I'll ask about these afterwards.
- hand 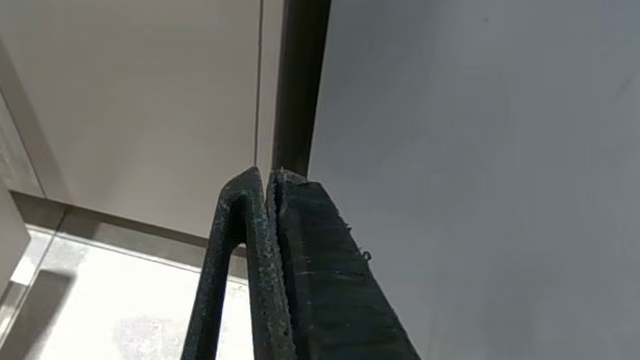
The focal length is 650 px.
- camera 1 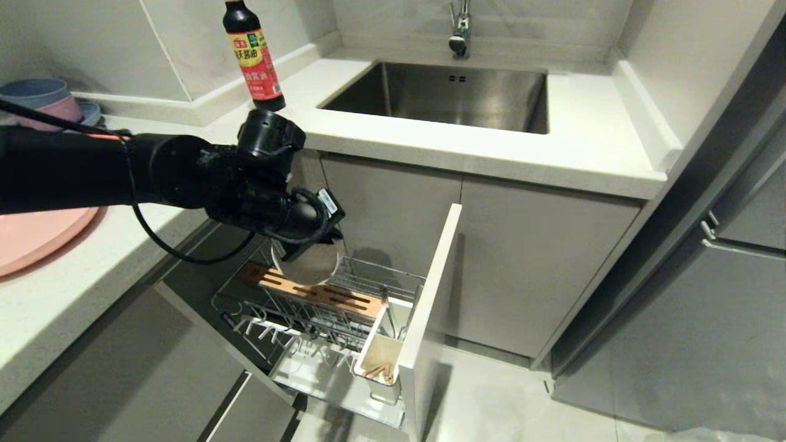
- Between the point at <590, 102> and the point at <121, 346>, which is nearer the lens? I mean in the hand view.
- the point at <590, 102>
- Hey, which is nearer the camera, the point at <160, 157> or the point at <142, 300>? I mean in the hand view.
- the point at <160, 157>
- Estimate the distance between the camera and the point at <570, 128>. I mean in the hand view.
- around 46.2cm
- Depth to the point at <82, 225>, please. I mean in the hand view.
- around 84.8cm
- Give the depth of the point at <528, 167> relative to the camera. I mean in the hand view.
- around 49.8cm
